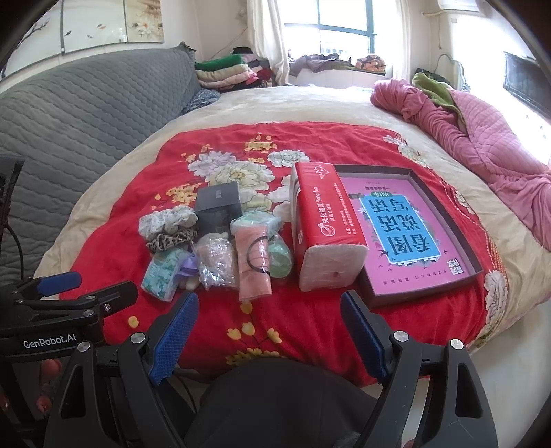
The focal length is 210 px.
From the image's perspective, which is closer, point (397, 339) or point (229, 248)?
point (397, 339)

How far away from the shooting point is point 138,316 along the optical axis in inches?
9.70

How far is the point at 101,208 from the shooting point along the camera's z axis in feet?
1.448

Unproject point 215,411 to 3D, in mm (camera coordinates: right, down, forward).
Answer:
(-63, 196, 172)

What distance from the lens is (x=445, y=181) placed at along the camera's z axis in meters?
0.426

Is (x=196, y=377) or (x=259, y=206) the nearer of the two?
(x=196, y=377)

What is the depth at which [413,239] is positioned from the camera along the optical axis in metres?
0.302

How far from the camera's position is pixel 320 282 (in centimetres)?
25.7

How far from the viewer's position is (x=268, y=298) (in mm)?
259

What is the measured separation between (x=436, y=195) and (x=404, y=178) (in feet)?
0.298

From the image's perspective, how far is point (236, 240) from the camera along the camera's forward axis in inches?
10.71

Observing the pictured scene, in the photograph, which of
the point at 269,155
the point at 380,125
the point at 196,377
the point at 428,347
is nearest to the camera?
the point at 428,347

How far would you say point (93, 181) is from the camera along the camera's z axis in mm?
555

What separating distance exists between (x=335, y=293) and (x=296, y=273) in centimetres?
5.9

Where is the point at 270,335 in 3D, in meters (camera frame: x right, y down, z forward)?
(-0.001, 0.118, 0.233)

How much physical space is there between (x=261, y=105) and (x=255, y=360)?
1166mm

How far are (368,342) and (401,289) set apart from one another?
217 mm

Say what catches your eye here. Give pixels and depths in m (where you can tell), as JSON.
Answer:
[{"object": "leopard scrunchie", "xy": [169, 241], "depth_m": 0.256}, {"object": "dark box", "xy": [219, 207], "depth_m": 0.308}, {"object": "red tissue brick", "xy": [324, 234], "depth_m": 0.219}, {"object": "white floral scrunchie", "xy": [167, 221], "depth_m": 0.274}, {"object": "clear crinkled bag", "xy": [215, 264]}, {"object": "open box tray", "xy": [413, 238], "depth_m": 0.304}]
